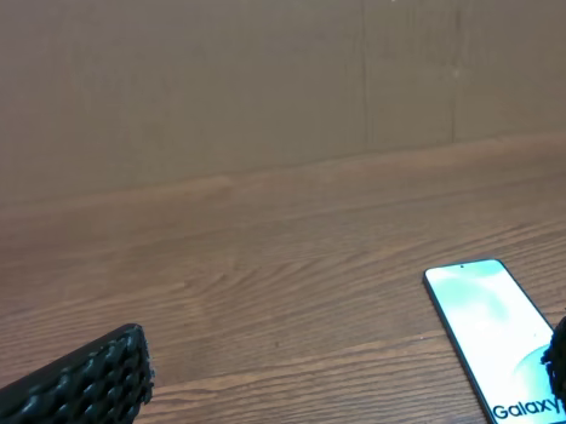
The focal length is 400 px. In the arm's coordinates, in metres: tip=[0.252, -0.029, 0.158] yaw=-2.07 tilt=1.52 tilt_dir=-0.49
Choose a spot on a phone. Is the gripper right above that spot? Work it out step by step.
Phone: pixel (497, 326)
Going straight down, the gripper lands: below the picture
Error right in the picture ~ 0.111 m
Error up in the picture ~ 0.152 m
Picture right, in the arm's axes = (cos(yaw), sin(yaw)) = (cos(-2.07), sin(-2.07)) = (-0.479, -0.878)
Picture up, in the arm's axes = (-sin(yaw), cos(yaw)) = (0.878, -0.479)
Move = error right * picture right + error up * picture up = 0.111 * (-0.479, -0.878) + 0.152 * (0.878, -0.479) = (0.080, -0.170) m
Goal = tip + move = (0.252, -0.029) + (0.080, -0.170) = (0.332, -0.199) m
Length of the move = sqrt(0.080**2 + (-0.170)**2) = 0.188 m
Lined up (within 0.02 m)? 0.188 >= 0.02, so no
